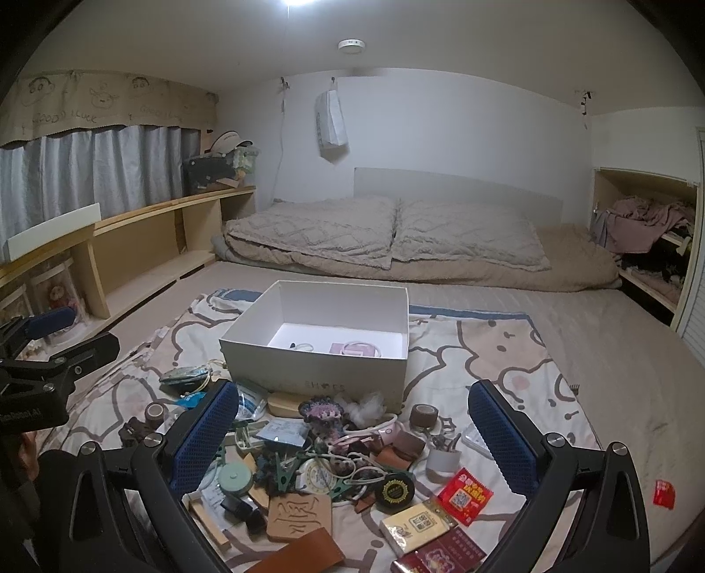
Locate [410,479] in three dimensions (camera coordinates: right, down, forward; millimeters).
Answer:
(68, 214, 278)

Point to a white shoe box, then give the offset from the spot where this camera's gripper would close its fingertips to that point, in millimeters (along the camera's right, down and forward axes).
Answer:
(317, 370), offset (-57, 63, 268)

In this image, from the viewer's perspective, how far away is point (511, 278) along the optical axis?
935mm

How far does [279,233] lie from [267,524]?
102.2cm

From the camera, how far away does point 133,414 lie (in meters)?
0.335

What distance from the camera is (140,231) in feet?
2.875

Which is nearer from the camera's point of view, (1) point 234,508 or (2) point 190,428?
(2) point 190,428

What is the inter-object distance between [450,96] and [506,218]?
26.57 inches

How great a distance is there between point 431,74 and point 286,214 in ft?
3.370

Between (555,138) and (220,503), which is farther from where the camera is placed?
(555,138)

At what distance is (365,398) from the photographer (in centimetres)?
38.6

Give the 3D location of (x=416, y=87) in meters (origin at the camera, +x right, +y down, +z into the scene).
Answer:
(0.304, -1.068, 1.008)

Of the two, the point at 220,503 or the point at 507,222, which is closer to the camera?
the point at 220,503

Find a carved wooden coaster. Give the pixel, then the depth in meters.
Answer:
(299, 515), 0.240 meters

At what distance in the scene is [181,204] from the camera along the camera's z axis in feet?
2.732

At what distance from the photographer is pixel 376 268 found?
1.003 metres

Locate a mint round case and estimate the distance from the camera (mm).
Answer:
[235,478], 270 mm

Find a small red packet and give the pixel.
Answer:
(665,493)

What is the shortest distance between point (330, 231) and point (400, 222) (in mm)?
293

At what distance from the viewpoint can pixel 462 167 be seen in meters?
1.154

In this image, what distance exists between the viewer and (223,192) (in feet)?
3.540
